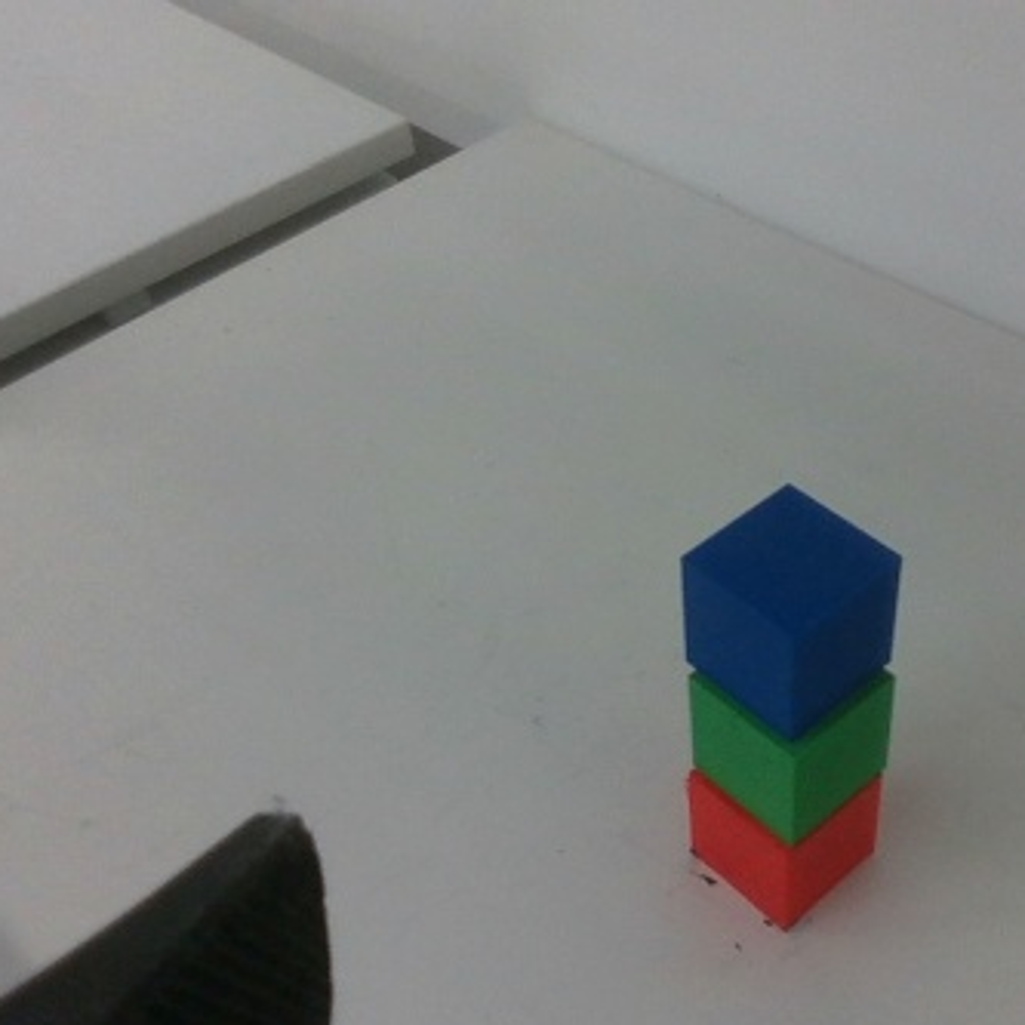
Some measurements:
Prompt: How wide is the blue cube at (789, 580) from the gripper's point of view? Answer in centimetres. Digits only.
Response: 6.9

